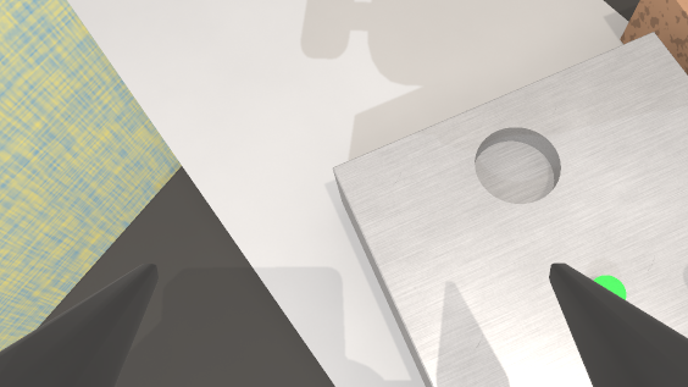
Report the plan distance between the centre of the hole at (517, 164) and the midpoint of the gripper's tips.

~0.080 m

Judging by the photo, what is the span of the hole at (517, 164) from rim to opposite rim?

~0.030 m

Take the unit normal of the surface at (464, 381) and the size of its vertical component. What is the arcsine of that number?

~90 deg

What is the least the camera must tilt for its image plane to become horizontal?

~23 deg

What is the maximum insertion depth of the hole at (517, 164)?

~0.011 m

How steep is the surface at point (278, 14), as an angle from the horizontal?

~0 deg

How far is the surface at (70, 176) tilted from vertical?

~0 deg

